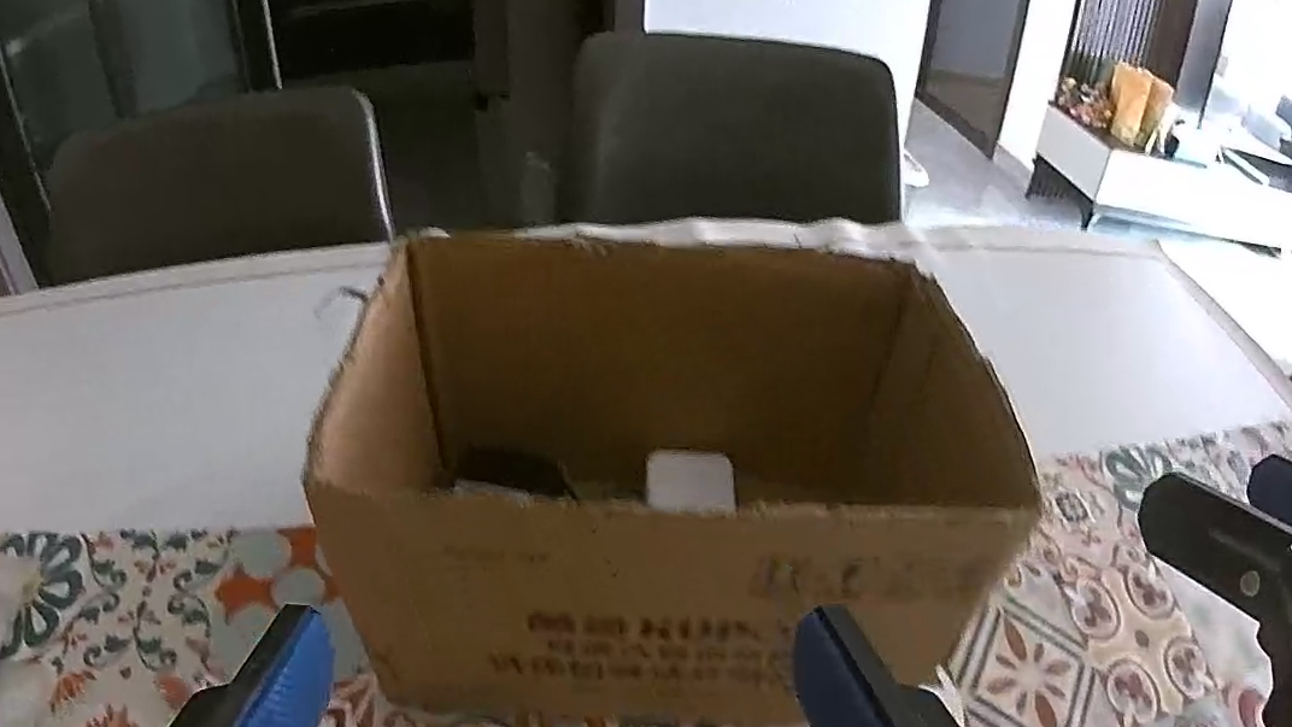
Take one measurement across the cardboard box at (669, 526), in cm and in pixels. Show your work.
Real span: about 19.8 cm
Edges: (661, 716), (683, 248)
Apparent span = sqrt((683 - 661)^2 + (716 - 248)^2) = 469 px
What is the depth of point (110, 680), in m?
0.32
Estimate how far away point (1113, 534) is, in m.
0.37
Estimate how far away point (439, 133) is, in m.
2.52
